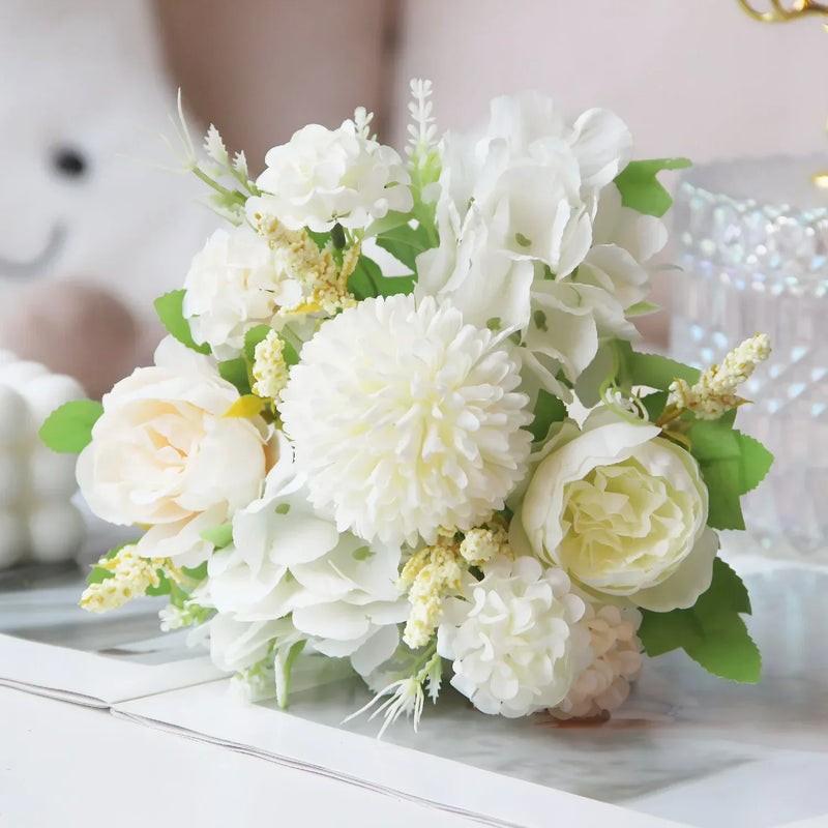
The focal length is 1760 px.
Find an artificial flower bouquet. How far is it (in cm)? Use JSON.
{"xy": [430, 422], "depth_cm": 46.6}
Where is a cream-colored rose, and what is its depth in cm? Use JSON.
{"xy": [620, 513], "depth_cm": 48.7}
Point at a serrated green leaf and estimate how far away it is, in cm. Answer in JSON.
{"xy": [709, 629], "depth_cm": 51.7}
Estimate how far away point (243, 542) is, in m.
0.511
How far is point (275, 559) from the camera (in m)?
0.506
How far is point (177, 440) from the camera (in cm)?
53.9
